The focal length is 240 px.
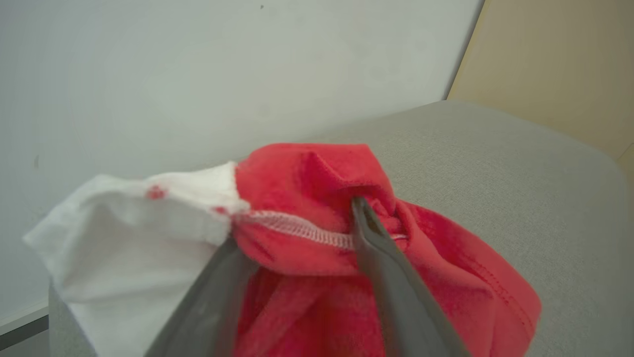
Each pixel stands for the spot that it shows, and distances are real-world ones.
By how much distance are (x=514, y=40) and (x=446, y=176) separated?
1.715ft

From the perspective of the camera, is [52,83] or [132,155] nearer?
[52,83]

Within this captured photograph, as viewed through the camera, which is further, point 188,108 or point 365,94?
point 365,94

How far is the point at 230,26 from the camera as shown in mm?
357

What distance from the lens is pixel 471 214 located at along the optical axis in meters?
0.251

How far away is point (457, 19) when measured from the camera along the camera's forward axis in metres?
0.615

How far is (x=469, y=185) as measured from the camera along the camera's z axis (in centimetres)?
29.0

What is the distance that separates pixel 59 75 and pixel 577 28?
0.913 m

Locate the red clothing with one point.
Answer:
[306,198]

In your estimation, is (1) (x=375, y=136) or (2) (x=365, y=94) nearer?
(1) (x=375, y=136)

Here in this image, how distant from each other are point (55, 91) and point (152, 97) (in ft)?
0.360

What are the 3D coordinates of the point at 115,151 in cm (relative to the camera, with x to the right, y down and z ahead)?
(-31.5, -7.2, 36.6)

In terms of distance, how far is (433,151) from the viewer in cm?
34.6

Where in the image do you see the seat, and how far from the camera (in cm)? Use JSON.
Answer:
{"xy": [495, 158], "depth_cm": 34.3}

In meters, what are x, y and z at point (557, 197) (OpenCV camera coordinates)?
(0.296, 0.000, 0.286)

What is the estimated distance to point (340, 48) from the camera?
484 millimetres

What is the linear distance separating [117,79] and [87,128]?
0.083m

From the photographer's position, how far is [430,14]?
0.555 m

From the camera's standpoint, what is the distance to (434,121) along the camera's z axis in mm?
430
